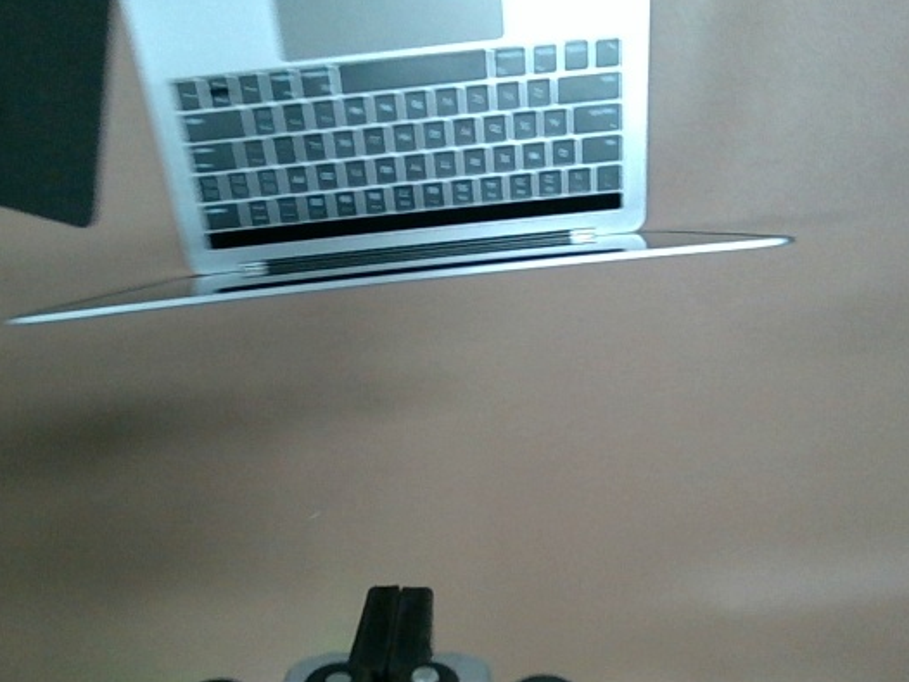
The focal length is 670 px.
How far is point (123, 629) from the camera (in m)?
0.568
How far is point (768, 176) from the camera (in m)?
0.438
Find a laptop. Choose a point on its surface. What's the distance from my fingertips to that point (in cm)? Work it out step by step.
Where the fingertips would meet: pixel (402, 626), depth ≈ 16.4 cm
Laptop: pixel (375, 116), depth ≈ 41.1 cm
Forward = object depth − fingertip depth = 41.1 − 16.4 = 24.7 cm
Right of the fingertips ≈ -3.2 cm
Down from the fingertips ≈ -22.0 cm
Distance = √(forward² + right² + down²) = √(24.7² + (-3.2)² + (-22.0)²) = 33.2 cm
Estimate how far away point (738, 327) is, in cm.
47.8
